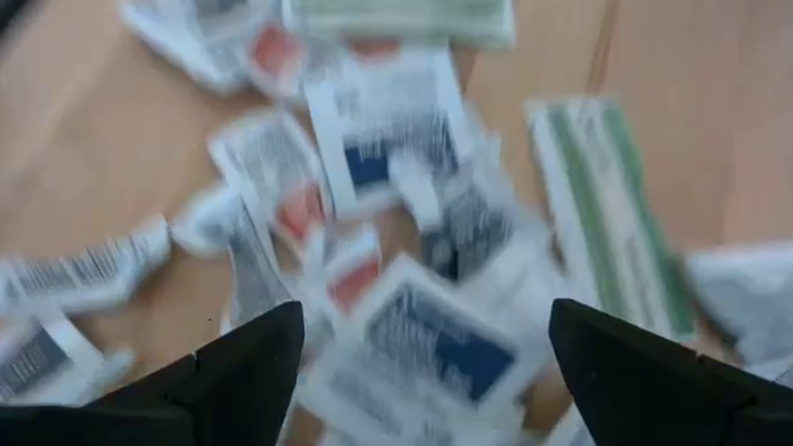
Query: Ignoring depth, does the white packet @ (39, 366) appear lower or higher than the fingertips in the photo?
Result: Lower
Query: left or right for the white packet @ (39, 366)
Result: Left
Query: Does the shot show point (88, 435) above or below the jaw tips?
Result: Below
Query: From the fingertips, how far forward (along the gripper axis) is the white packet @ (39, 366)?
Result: 0.8 centimetres
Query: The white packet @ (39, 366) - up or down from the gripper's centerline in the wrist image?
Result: Down
